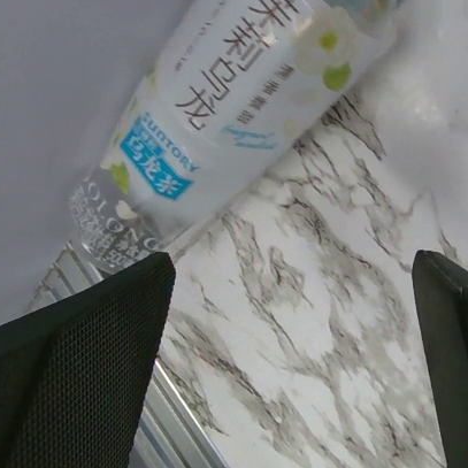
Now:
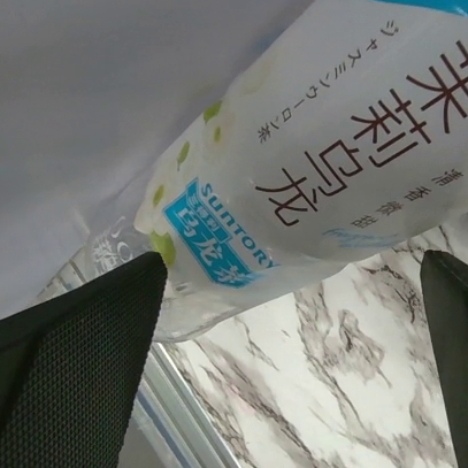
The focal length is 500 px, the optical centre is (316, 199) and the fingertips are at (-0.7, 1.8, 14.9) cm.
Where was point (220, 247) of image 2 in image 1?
[158, 162]
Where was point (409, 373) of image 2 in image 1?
[324, 290]
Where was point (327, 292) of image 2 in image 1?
[257, 234]
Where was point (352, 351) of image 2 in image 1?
[281, 283]
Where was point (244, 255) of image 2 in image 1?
[174, 164]
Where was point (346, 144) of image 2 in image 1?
[223, 59]
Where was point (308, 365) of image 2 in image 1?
[251, 307]
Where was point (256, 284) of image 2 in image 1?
[187, 193]
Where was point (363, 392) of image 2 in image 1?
[294, 320]
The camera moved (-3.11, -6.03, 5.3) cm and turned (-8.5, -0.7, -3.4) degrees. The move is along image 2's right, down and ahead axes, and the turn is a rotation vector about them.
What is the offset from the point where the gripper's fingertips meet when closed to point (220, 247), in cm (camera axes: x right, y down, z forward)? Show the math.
Same point in image 1: (158, 162)
Lens distortion: small
With the camera's turn undone = (158, 162) rotated by (8.5, 0.7, 3.4) degrees = (166, 77)
Shift in y = 77 − 247 = -170 px
Pixels from centre = 77 − 199 = -122 px
Depth = (focal length × move down − pixels from centre × move ahead) ÷ shift = (500 × (-6.03) − (-122) × 5.3) ÷ (-170) = (-3015 − (-646.6)) ÷ (-170) = -2368.4 ÷ (-170) = 13.9 cm
Right of the camera = (x − centre x) × depth ÷ focal length = (220 − 316) × 13.9 ÷ 500 = -2.7 cm
Down from the camera = (y − centre y) × depth ÷ focal length = (247 − 199) × 13.9 ÷ 500 = 1.3 cm
Offset = (right, down, depth) − fingertips = (-2.7, 1.3, 13.9) − (-0.7, 1.8, 14.9) = (-2.0, -0.5, -1.0) cm
Between the fingers? maybe
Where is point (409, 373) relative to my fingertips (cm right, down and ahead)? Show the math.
Same point in image 1: (324, 290)
Lens distortion: small
With the camera's turn undone = (324, 290) rotated by (8.5, 0.7, 3.4) degrees = (327, 215)
Shift in y = 215 − 373 = -158 px
Pixels from centre = 215 − 199 = 16 px
Depth = (focal length × move down − pixels from centre × move ahead) ÷ shift = (500 × (-6.03) − 16 × 5.3) ÷ (-158) = (-3015 − 84.8) ÷ (-158) = -3099.8 ÷ (-158) = 19.6 cm
Right of the camera = (x − centre x) × depth ÷ focal length = (409 − 316) × 19.6 ÷ 500 = 3.6 cm
Down from the camera = (y − centre y) × depth ÷ focal length = (373 − 199) × 19.6 ÷ 500 = 6.8 cm
Offset = (right, down, depth) − fingertips = (3.6, 6.8, 19.6) − (-0.7, 1.8, 14.9) = (4.3, 5.0, 4.7) cm
Between the fingers? no
